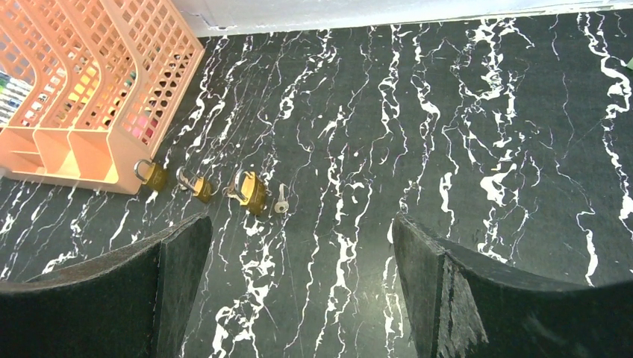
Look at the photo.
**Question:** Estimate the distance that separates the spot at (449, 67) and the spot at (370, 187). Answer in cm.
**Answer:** Straight line: 22.2 centimetres.

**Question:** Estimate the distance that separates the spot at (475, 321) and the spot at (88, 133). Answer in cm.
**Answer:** Straight line: 57.2 centimetres.

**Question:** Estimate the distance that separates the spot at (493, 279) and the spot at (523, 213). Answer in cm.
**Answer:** Straight line: 34.2 centimetres.

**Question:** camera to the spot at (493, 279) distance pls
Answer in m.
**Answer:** About 0.072 metres.

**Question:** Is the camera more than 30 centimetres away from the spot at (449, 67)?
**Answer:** yes

